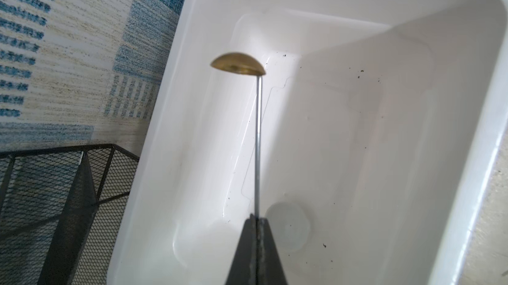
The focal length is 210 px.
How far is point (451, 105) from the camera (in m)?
0.141
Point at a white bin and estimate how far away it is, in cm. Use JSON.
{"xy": [391, 44], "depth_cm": 20.2}
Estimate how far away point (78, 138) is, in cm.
30.6
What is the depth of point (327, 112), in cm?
30.2
